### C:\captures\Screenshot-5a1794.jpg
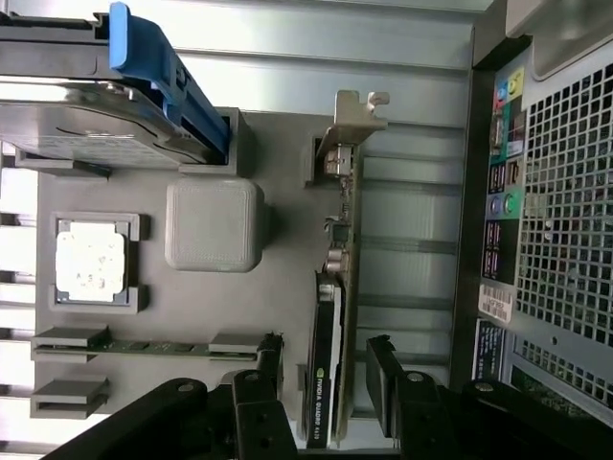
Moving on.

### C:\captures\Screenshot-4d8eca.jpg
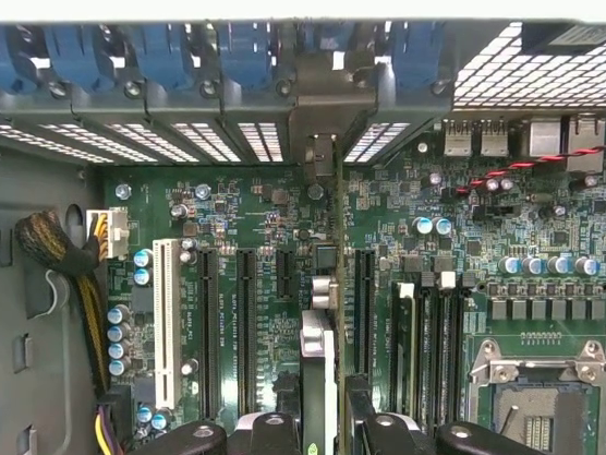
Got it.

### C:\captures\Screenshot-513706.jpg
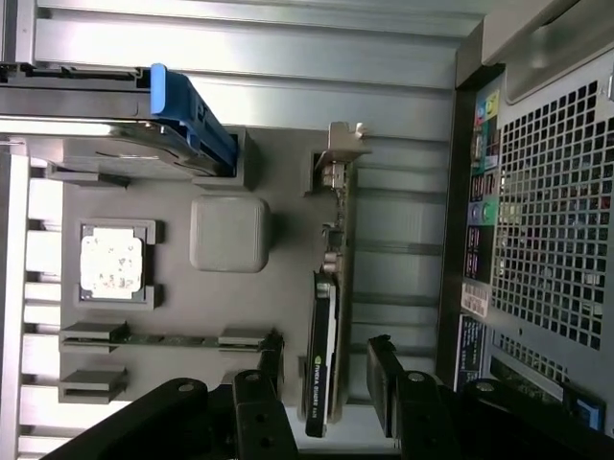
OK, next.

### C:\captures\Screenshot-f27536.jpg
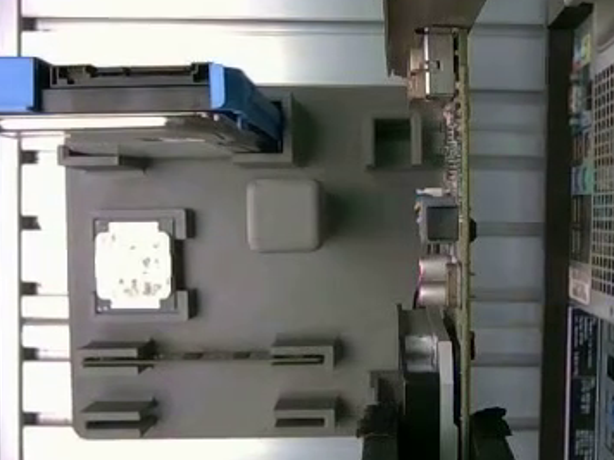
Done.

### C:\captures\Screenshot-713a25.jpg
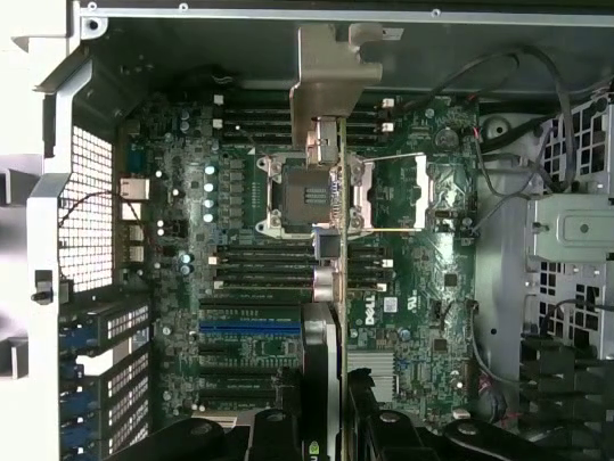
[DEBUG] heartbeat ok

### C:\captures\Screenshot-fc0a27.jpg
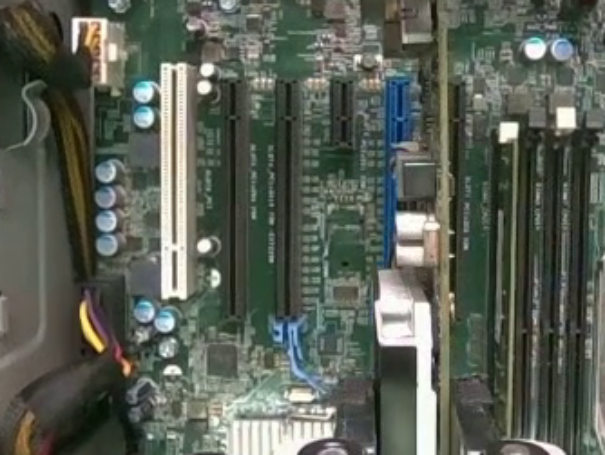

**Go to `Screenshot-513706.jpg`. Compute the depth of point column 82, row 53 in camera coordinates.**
284 millimetres.

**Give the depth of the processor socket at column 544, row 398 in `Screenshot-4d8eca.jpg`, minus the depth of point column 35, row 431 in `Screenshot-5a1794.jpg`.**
-39 millimetres.

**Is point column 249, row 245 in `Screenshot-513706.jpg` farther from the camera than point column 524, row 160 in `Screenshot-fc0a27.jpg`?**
Nope.

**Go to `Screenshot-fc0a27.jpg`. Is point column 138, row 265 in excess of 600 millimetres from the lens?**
Nope.

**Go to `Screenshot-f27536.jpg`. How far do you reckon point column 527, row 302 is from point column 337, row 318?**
115 millimetres.

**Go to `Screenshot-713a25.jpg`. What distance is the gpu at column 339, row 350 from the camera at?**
143 millimetres.

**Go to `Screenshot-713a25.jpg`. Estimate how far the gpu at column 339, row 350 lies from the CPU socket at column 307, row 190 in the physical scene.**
263 millimetres.

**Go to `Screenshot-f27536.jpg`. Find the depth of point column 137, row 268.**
404 millimetres.

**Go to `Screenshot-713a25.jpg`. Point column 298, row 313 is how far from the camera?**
393 millimetres.

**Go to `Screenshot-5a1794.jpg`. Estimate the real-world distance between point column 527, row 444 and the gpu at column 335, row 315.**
102 millimetres.

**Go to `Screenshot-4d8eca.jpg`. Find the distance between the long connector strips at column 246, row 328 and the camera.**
224 millimetres.

